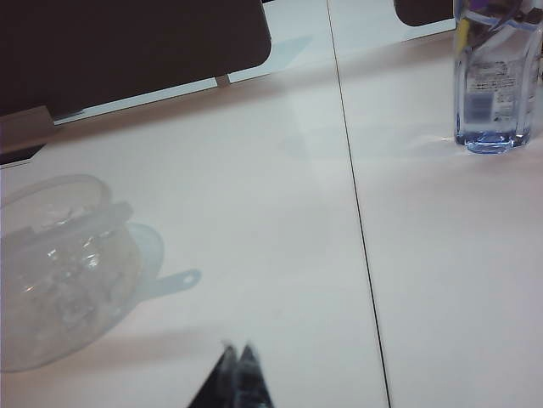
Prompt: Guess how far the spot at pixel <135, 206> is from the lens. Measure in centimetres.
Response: ~43.3 centimetres.

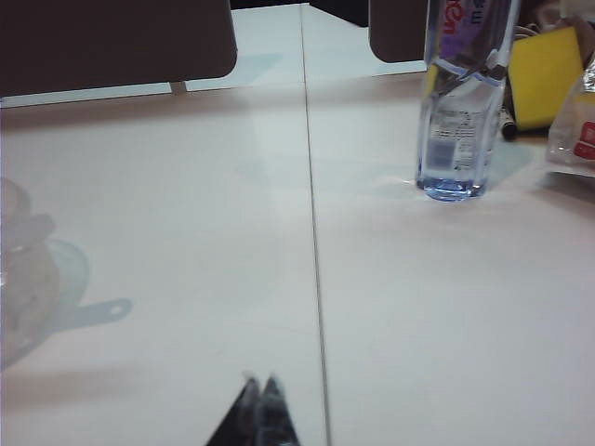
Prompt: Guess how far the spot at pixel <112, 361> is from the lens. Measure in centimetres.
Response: ~26.4 centimetres.

